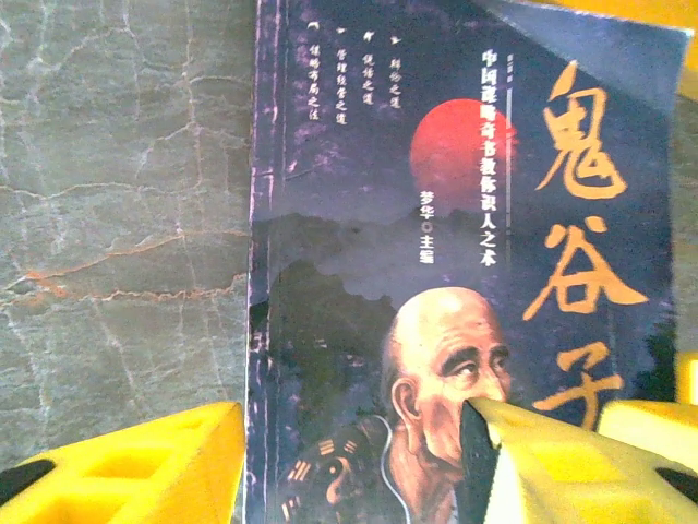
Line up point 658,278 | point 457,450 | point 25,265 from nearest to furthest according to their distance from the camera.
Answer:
1. point 25,265
2. point 457,450
3. point 658,278

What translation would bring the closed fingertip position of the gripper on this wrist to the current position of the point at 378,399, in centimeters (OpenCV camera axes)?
(0.9, 0.3, 2.6)

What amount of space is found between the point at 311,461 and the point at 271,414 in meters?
0.017

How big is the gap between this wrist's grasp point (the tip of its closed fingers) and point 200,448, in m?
0.033

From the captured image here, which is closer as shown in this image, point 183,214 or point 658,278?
point 183,214

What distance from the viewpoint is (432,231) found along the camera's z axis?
0.416ft

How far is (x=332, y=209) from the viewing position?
0.118 meters

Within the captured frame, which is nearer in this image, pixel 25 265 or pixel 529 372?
pixel 25 265

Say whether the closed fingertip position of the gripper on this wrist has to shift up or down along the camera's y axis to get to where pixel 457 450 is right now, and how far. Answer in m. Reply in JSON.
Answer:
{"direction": "down", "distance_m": 0.021}

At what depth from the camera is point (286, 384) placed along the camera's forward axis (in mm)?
113

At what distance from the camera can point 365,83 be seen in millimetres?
122

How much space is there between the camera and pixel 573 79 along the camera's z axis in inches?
5.57

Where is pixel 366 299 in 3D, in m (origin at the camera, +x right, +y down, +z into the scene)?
(0.007, 0.010, 0.120)

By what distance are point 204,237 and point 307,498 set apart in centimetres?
7.6

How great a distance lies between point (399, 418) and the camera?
122 mm

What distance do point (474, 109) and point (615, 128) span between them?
0.181 ft

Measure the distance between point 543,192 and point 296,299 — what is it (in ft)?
0.287

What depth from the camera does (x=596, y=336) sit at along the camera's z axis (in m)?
0.144

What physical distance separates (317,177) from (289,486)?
0.082 meters

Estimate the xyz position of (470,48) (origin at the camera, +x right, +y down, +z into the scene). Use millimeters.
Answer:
(39, -66, 132)

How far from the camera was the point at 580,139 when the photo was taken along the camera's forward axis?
0.143 meters

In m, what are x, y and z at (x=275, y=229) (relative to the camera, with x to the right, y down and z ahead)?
(-0.018, -0.009, 0.113)

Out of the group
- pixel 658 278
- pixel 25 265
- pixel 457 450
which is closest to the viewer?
pixel 25 265

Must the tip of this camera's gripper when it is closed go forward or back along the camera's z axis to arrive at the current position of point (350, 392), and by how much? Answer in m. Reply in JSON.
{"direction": "forward", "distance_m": 0.024}

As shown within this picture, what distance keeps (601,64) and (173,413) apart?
0.571 feet

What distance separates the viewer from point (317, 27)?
0.121 metres

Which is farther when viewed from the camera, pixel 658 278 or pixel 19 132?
pixel 658 278
